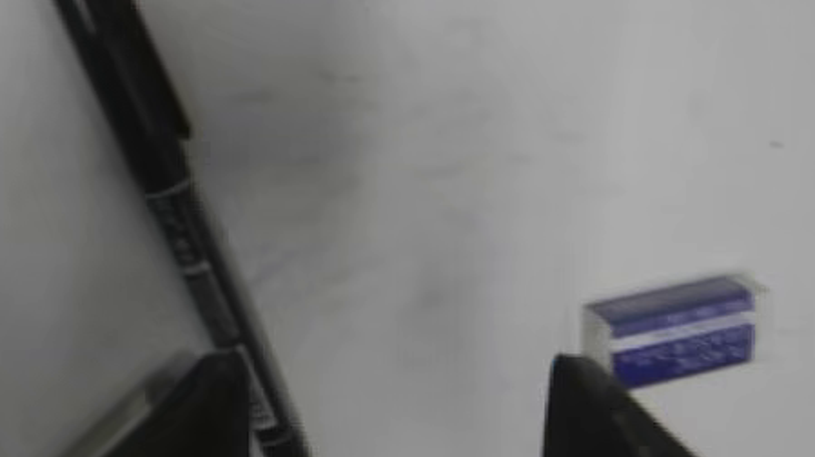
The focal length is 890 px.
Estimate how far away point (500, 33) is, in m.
0.201
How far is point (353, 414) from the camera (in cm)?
21.3
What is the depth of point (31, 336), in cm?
18.3
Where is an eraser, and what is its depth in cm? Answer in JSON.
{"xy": [681, 330], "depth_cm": 22.6}
